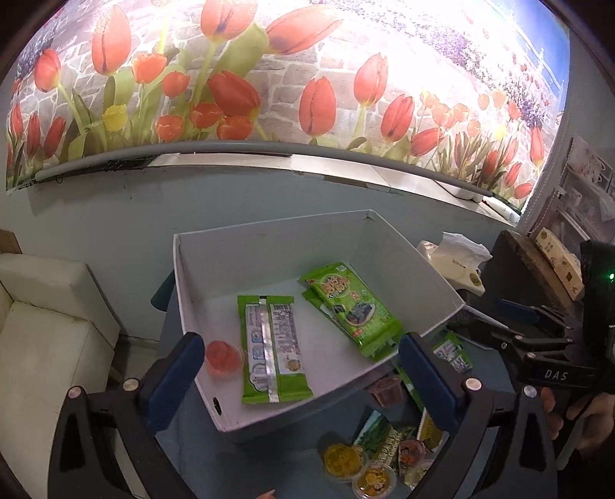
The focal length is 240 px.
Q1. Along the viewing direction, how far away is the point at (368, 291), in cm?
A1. Approximately 33.7 centimetres

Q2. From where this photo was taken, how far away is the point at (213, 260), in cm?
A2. Approximately 27.6 centimetres

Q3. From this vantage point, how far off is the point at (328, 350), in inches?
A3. Approximately 11.6 inches

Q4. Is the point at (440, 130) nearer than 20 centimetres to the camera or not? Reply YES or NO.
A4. NO

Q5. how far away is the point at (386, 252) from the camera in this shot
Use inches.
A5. Approximately 13.6 inches

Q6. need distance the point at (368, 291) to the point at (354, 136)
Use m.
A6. Approximately 0.257 metres

